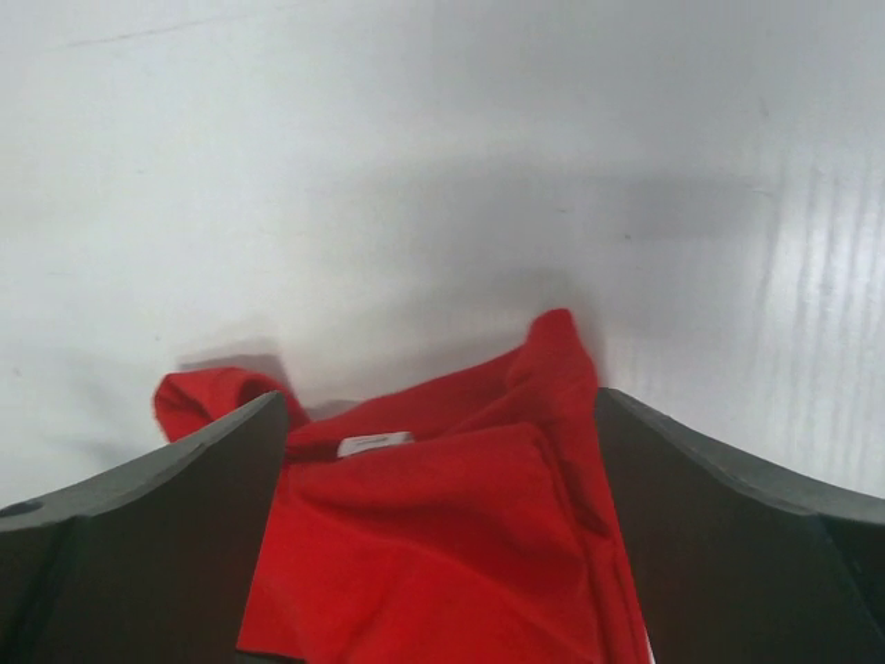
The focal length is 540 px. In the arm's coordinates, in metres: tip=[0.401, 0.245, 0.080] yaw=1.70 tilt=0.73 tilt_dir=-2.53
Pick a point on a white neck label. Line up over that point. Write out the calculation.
White neck label: pixel (374, 443)
Spot straight below the gripper: (506, 342)
Error right in the image ≈ -0.038 m
Error up in the image ≈ -0.032 m
Image right, in the arm's axes = (cos(yaw), sin(yaw)) = (cos(1.70), sin(1.70)) = (-0.129, 0.992)
Image up, in the arm's axes = (-sin(yaw), cos(yaw)) = (-0.992, -0.129)
Move = error right × image right + error up × image up = -0.038 × (-0.129, 0.992) + (-0.032) × (-0.992, -0.129) = (0.037, -0.034) m
Goal = tip + move = (0.401, 0.245) + (0.037, -0.034) = (0.438, 0.211) m
Length of the move = √(0.037² + (-0.034)²) = 0.050 m
Lined up before the move (within 0.02 m)? 0.050 ≥ 0.02, so no
